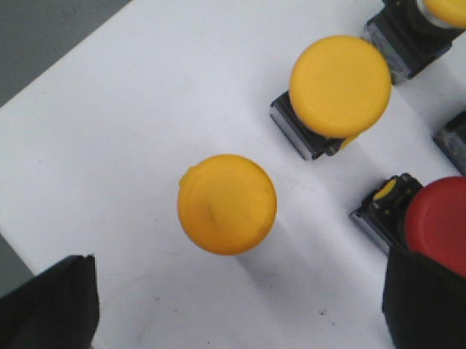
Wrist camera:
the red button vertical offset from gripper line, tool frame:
Up by 0.005 m.
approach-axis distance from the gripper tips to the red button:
0.043 m.
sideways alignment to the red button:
Right by 0.081 m.
